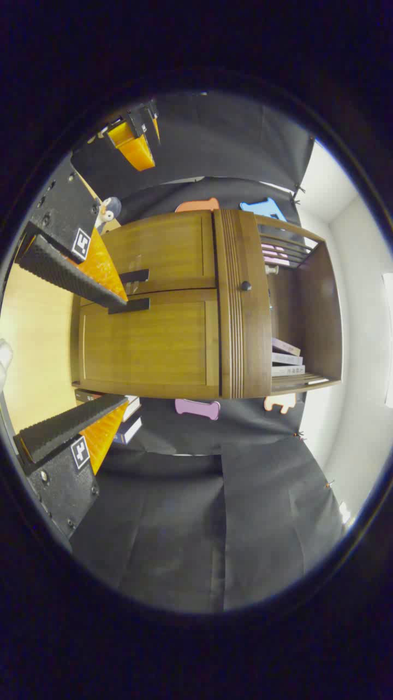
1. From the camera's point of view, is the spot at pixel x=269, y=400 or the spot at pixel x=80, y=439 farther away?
the spot at pixel x=269, y=400
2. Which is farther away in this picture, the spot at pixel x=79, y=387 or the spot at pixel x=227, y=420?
the spot at pixel x=227, y=420
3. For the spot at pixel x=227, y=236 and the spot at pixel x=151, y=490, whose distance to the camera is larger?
the spot at pixel x=151, y=490
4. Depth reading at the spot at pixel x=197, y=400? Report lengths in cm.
103.9 centimetres
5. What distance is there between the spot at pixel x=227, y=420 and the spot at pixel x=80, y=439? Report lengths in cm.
111.0 centimetres
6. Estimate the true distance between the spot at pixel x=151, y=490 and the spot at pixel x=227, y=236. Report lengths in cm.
110.7 centimetres
